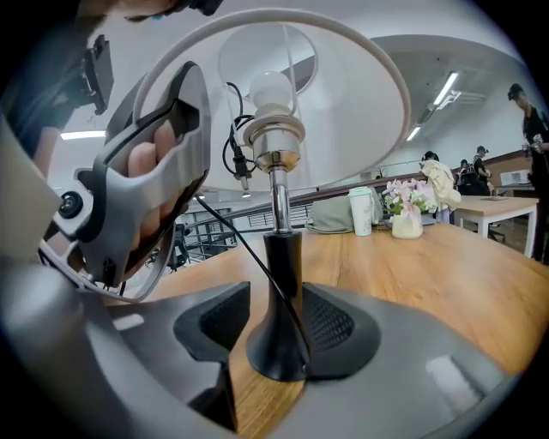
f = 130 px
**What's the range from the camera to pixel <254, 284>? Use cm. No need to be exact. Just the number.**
26

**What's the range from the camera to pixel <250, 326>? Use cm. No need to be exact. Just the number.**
14

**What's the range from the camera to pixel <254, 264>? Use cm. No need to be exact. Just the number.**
37

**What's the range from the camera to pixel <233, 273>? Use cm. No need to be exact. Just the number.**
33

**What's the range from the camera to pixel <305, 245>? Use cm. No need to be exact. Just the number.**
46

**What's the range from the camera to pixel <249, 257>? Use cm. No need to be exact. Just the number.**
44

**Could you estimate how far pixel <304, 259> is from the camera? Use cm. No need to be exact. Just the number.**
34

